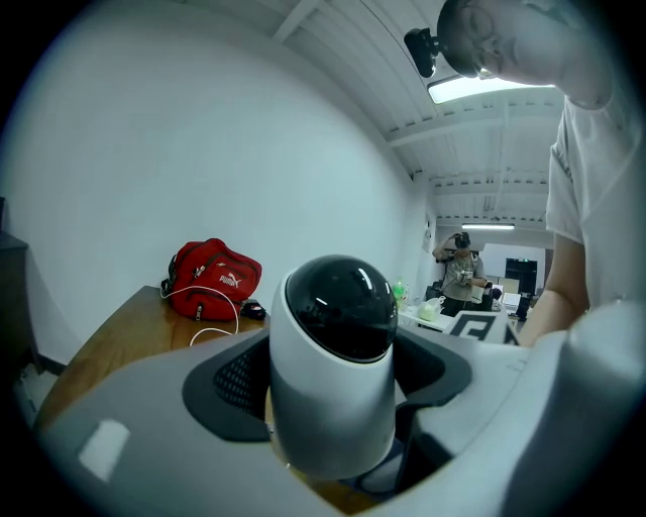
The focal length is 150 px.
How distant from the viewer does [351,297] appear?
0.289 feet

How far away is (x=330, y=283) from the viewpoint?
0.092 m

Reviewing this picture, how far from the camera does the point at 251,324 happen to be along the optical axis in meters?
0.550

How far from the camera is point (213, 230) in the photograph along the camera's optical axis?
692mm

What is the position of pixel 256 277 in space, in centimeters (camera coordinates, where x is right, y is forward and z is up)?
(-33.9, 70.5, -10.1)

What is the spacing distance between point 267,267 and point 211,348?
2.899ft

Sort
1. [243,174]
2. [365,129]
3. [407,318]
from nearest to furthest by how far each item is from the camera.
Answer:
[243,174]
[407,318]
[365,129]

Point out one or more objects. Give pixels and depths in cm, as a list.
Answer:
- glossy black dome [341,303]: 8.6 cm

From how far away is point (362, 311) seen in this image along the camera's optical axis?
0.280 feet

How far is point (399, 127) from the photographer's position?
1630mm

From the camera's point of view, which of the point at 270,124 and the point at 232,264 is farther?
the point at 270,124

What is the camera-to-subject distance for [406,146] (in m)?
1.933

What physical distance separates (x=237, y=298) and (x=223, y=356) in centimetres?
57.9

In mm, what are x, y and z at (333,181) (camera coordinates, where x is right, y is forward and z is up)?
(62, 1201, 632)

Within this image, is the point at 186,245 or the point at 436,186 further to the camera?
the point at 436,186

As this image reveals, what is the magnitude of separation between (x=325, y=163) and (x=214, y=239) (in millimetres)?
998

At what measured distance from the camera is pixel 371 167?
1.552 meters

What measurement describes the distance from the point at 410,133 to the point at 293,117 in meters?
1.592
